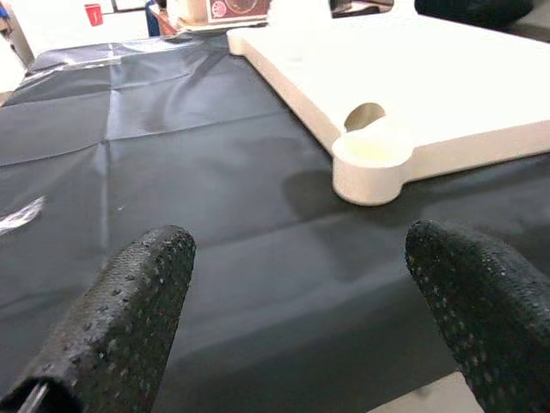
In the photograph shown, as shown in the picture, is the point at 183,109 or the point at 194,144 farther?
the point at 183,109

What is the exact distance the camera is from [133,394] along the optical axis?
0.062m

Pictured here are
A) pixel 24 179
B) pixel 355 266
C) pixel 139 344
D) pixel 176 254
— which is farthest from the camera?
pixel 24 179

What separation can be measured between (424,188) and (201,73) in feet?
1.279

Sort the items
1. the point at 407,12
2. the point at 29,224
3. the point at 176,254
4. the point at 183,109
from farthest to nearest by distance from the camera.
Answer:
the point at 407,12 → the point at 183,109 → the point at 29,224 → the point at 176,254

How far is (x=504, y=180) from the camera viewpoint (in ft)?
0.939

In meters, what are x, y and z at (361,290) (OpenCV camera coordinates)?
(0.052, 0.052, 0.217)

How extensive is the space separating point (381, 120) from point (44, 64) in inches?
23.60

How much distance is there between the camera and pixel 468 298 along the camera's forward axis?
0.074 metres

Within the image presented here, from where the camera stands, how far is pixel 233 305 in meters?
0.209

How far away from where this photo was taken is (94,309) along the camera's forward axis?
0.061 m

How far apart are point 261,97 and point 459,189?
0.898ft

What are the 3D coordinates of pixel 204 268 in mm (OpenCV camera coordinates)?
(-50, 41, 230)

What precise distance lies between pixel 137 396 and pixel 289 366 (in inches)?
5.89

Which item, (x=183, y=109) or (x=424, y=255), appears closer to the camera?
(x=424, y=255)

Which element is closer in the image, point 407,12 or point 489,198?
point 489,198

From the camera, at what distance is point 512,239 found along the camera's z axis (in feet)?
0.788

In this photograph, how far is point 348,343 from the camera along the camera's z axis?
0.683 ft

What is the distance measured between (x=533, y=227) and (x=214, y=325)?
0.762ft

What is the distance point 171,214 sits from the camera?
275 mm

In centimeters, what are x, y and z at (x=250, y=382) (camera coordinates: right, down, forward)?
(-1.6, 9.8, 19.2)

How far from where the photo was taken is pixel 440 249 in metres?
0.086

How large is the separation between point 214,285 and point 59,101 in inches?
15.92
